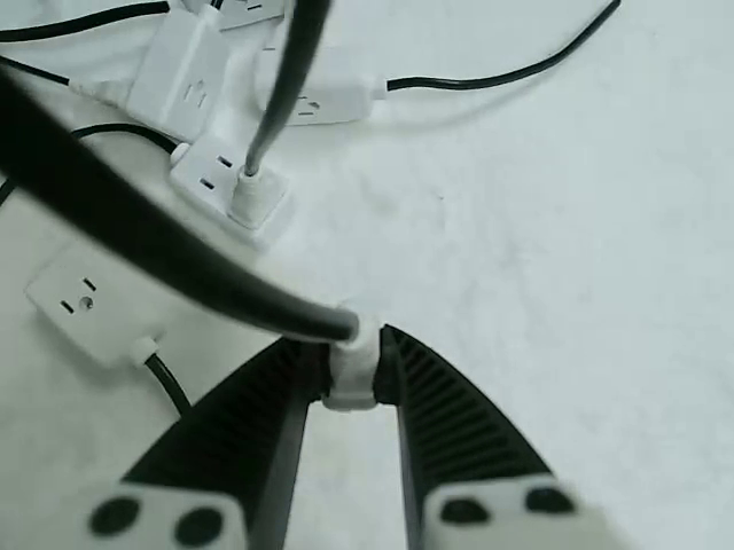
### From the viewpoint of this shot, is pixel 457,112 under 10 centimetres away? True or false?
False.

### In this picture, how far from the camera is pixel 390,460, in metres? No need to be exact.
0.21 metres.

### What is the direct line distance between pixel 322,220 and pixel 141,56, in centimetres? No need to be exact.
12 centimetres.

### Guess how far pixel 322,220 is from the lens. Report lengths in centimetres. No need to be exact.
23 centimetres.

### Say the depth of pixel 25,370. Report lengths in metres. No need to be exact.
0.22 metres.

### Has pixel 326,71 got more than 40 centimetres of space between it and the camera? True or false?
False.

